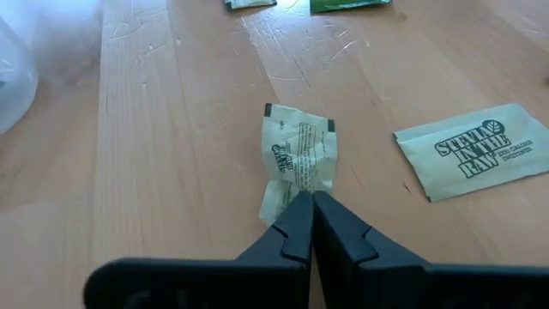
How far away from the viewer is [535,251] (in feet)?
0.29

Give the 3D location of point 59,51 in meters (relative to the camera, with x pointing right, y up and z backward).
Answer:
(-0.127, 0.062, -0.161)

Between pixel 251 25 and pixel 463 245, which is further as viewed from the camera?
pixel 251 25

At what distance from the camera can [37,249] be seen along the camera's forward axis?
101mm

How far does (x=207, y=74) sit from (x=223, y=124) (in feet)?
0.11

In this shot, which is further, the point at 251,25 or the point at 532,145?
the point at 251,25

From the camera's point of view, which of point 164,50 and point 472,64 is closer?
point 472,64

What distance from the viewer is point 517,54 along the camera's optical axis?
0.430ft

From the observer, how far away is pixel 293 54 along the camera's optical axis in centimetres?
14.3

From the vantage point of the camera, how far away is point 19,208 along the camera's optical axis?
0.362 feet

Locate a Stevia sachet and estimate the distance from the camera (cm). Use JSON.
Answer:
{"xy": [476, 153], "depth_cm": 10.6}

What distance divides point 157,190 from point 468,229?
0.11 meters

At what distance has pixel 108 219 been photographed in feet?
0.34

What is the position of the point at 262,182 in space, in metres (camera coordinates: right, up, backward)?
(-0.005, -0.010, -0.107)

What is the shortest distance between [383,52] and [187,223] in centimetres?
12.1

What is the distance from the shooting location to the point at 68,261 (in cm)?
9.8

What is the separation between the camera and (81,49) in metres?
0.16
